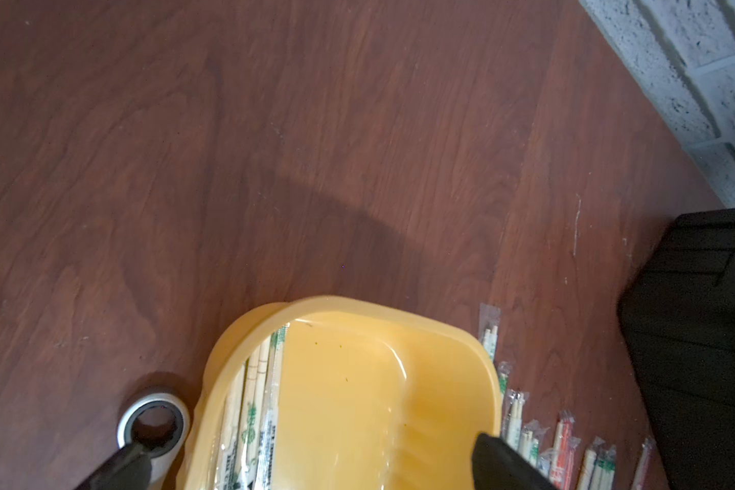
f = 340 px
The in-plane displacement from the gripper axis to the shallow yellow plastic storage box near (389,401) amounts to 4.9 cm right and 10.3 cm down.
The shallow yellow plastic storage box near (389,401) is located 15.3 cm from the end effector's fingertips.
